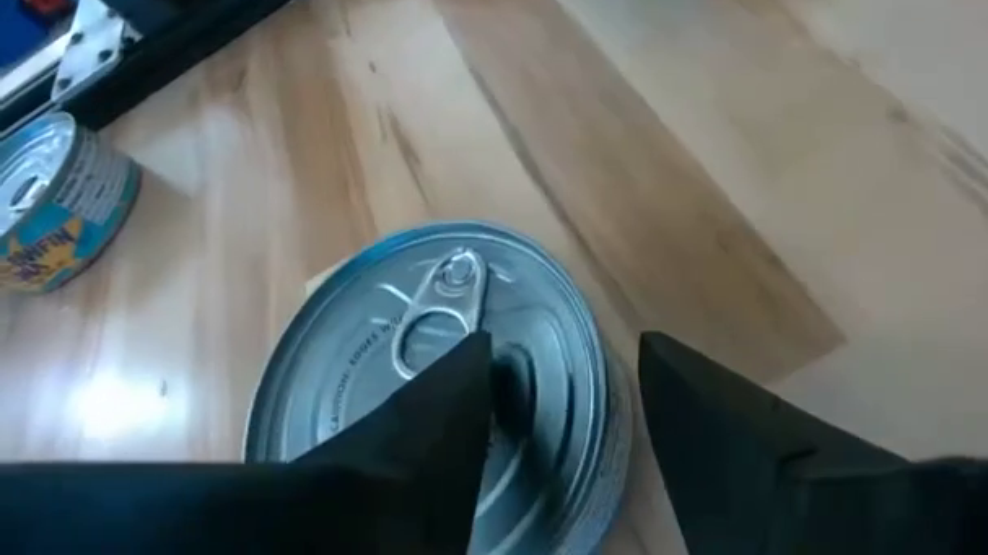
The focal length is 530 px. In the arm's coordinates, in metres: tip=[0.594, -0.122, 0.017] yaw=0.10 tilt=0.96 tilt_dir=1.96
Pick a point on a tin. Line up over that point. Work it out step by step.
Tin: at (70, 181)
Spot straight below the gripper: (573, 359)
Gap right in the image: about -0.230 m
Gap up in the image: about 0.116 m
Image right, in the arm's axes = (cos(yaw), sin(yaw)) = (cos(0.10), sin(0.10)) = (0.995, 0.100)
Image up, in the arm's axes = (-sin(yaw), cos(yaw)) = (-0.100, 0.995)
Move = gap right * image right + gap up * image up = -0.230 * (0.995, 0.100) + 0.116 * (-0.100, 0.995) = (-0.240, 0.092) m
Goal = tip + move = (0.594, -0.122) + (-0.240, 0.092) = (0.354, -0.030) m
Distance to move = sqrt((-0.240)^2 + 0.092^2) = 0.257 m
Lined up before moving (within 0.02 m)? 0.257 >= 0.02, so no
